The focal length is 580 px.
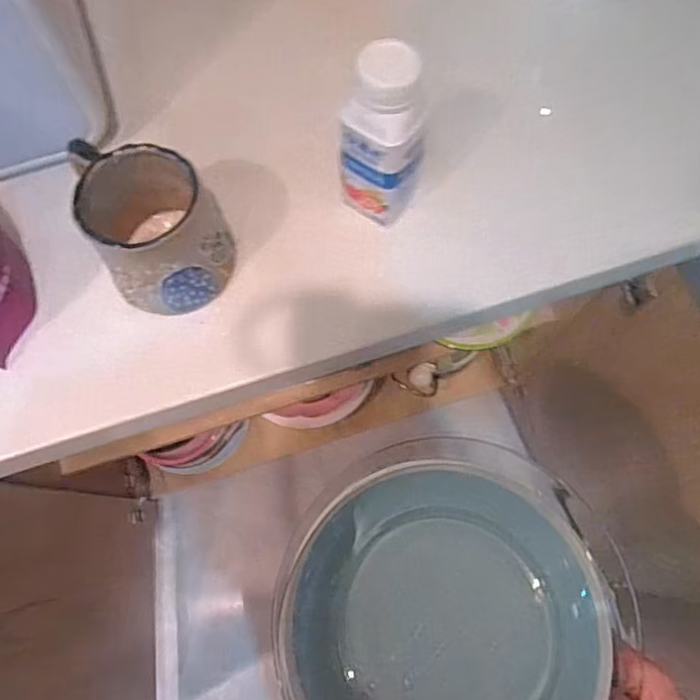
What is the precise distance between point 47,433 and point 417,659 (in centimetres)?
31.0

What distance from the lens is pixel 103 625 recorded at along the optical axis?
0.831m

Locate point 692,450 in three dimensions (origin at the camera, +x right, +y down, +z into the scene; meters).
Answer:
(0.371, 0.109, 0.626)

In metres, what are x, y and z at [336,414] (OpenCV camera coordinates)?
(-0.025, 0.119, 1.063)

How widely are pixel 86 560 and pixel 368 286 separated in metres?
0.634

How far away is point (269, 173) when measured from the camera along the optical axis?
477 mm

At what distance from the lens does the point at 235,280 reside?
1.474 feet

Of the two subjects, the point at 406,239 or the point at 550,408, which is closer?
the point at 406,239

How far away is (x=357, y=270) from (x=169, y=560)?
0.923 metres

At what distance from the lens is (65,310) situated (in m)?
0.440

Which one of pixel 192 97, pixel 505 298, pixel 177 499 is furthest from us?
pixel 177 499

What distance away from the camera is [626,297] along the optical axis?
0.642 meters

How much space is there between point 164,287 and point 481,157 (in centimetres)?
28.4

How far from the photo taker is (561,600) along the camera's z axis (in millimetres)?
362

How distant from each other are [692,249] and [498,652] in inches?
15.10

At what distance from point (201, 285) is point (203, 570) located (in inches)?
36.98

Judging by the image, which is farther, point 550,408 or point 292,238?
point 550,408

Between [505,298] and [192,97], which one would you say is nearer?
[505,298]

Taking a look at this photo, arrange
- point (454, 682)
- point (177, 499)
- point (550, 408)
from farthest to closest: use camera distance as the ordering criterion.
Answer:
point (177, 499) > point (550, 408) > point (454, 682)

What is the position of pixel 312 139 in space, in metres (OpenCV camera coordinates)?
(-0.031, -0.178, 0.487)

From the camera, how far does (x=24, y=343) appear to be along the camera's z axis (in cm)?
43.5

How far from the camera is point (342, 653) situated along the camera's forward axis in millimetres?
363

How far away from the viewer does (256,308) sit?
1.454 ft
